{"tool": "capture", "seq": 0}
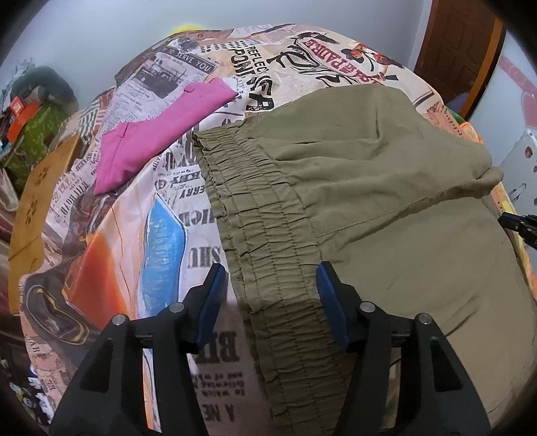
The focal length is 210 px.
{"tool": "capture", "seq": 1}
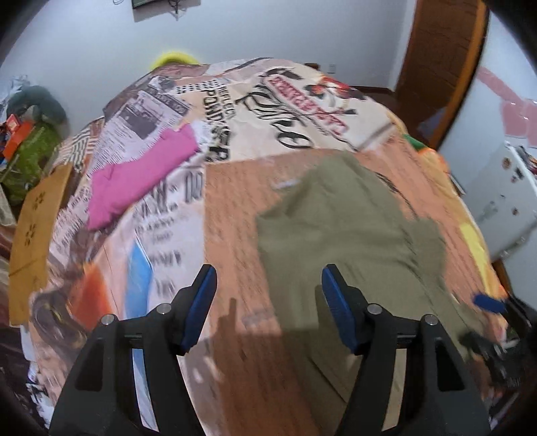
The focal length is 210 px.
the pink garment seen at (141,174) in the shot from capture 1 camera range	294 mm.
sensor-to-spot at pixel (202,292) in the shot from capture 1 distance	89 mm.
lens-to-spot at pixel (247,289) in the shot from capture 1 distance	182 mm.
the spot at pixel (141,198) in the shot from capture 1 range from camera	267 mm.
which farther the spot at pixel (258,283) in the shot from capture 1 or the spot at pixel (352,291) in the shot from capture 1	The spot at pixel (258,283) in the shot from capture 1.
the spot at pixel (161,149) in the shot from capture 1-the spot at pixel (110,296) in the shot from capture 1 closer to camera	The spot at pixel (110,296) in the shot from capture 1.
